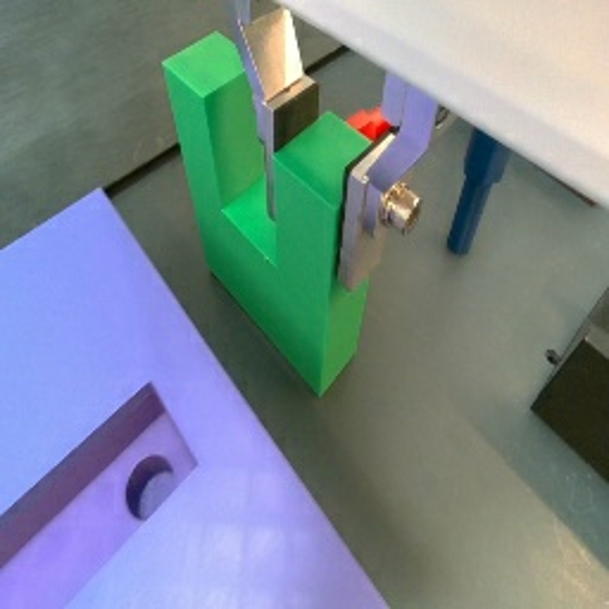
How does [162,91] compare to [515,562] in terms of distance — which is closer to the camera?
[515,562]

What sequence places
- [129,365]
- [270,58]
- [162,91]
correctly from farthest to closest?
[162,91], [129,365], [270,58]

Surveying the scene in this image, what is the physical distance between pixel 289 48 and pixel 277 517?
119mm

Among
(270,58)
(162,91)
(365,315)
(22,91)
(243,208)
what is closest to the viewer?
(270,58)

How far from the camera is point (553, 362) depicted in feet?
0.671

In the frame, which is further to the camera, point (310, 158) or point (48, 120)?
point (48, 120)

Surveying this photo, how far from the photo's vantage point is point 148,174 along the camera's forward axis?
29.0cm

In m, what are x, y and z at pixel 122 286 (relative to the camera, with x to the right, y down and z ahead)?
(-0.078, -0.007, 0.165)

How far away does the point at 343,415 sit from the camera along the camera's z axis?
0.633 ft

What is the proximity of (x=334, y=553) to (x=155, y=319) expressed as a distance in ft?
0.322

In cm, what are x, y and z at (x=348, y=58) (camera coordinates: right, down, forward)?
(5.1, -18.7, 37.0)

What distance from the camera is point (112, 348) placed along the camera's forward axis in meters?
0.150

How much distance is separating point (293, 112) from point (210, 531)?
109 millimetres

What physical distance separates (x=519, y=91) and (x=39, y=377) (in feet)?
0.552

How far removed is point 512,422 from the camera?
7.44 inches

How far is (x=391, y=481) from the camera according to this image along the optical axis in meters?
0.176

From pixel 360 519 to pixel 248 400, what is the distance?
71mm

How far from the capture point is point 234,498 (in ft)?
0.399

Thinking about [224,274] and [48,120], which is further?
[48,120]

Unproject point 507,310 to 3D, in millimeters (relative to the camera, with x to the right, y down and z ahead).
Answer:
(126, 1, 221)

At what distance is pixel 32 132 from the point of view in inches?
9.80

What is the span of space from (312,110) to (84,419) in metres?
0.120

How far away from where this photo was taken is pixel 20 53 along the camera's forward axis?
24.4cm
